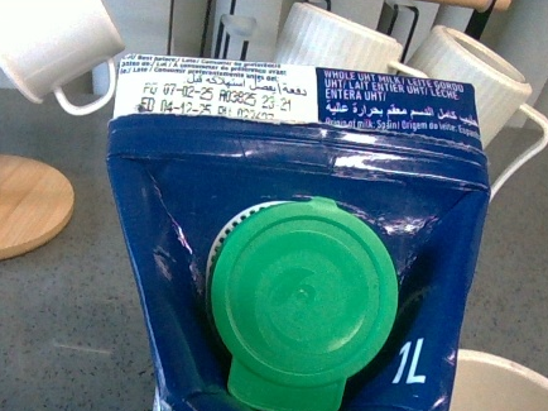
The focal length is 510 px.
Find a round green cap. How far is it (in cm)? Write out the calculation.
Position in the image: (303, 301)
Endpoints: (216, 330), (397, 289)
Apparent size = √((397 - 216)² + (330 - 289)²) = 186 px
Real size ≈ 2.9 cm
Distance = focal length · real size / apparent size = 510 · 2.9 / 186 = 8.0 cm
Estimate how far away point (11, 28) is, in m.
0.269
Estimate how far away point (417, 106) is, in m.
0.090
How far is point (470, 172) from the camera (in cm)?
8.6
